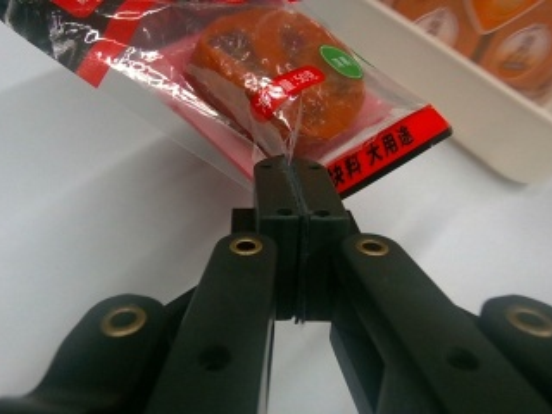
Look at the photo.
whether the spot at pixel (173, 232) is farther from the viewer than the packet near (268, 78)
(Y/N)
Y
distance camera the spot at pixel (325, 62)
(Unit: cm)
Close to 14.7 cm.
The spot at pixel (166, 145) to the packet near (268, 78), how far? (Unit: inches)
Roughly 3.4 in in a straight line.
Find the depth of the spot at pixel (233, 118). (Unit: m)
Depth: 0.143 m.
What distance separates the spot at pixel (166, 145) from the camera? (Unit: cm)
Approximately 20.3 cm.
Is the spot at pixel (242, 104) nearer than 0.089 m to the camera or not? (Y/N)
N
